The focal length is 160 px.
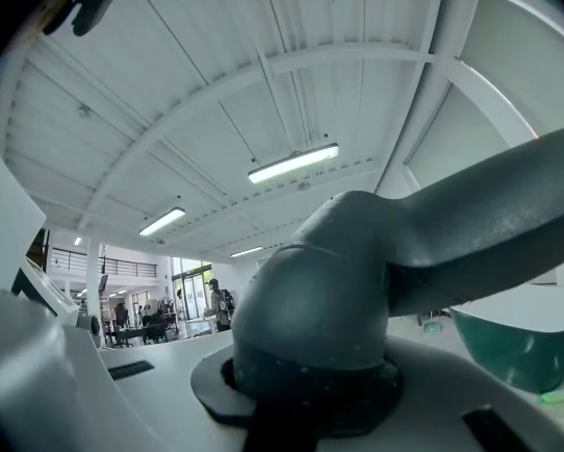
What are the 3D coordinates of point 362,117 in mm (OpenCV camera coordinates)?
(1031, -1491, 1746)

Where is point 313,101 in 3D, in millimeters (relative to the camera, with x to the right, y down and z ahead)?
(320, -1418, 1534)

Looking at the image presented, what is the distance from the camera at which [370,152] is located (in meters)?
2.400

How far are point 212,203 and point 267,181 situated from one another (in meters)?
1.134

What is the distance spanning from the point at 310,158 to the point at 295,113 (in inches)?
22.84

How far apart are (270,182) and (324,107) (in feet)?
4.894

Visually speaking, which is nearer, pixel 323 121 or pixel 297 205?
pixel 323 121

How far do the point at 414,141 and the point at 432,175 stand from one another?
56.8cm

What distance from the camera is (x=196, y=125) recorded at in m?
1.527

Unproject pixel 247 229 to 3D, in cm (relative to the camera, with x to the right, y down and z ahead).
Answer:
(-96.6, 9.5, 435.8)

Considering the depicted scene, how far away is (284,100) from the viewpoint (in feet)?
4.903

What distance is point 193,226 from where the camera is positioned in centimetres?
332.0

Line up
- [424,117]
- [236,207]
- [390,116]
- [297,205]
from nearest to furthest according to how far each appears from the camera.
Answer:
[424,117] < [390,116] < [236,207] < [297,205]

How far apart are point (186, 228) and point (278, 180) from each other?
233.2 centimetres

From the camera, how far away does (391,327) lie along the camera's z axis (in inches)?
77.41

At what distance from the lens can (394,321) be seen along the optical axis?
214.2 centimetres

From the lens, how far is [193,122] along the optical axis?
147.4cm

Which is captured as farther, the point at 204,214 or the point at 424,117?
the point at 204,214

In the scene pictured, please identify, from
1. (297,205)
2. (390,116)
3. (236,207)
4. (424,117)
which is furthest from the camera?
(297,205)

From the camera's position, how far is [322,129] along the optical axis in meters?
1.907

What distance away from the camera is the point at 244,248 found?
5.199 metres

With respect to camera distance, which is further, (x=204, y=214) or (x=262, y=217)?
(x=262, y=217)

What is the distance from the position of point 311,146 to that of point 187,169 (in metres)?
1.775
